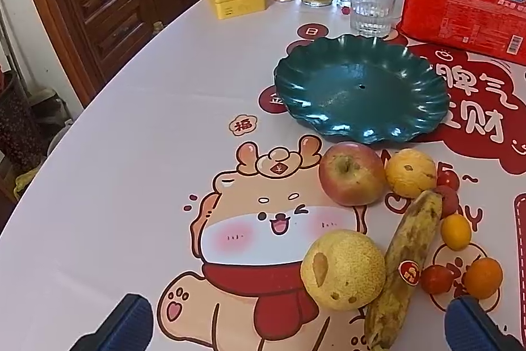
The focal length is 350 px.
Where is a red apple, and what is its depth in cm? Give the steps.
Position in the image: (352, 171)
Opposite edges: (319, 179), (383, 168)
Apparent span = √((383 − 319)² + (179 − 168)²) = 65 px
True span ≈ 6.3 cm
Depth = focal length × true span ÷ apparent span = 350 × 6.3 ÷ 65 = 33.9 cm
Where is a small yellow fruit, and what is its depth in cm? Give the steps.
Position in the image: (342, 269)
Opposite edges: (343, 230), (343, 310)
Apparent span = 310 − 230 = 80 px
True span ≈ 6.3 cm
Depth = focal length × true span ÷ apparent span = 350 × 6.3 ÷ 80 = 27.6 cm
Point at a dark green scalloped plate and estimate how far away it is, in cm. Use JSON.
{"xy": [361, 90], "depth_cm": 46.1}
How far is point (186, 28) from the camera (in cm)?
60.4
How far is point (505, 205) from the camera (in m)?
0.36
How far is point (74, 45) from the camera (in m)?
1.01
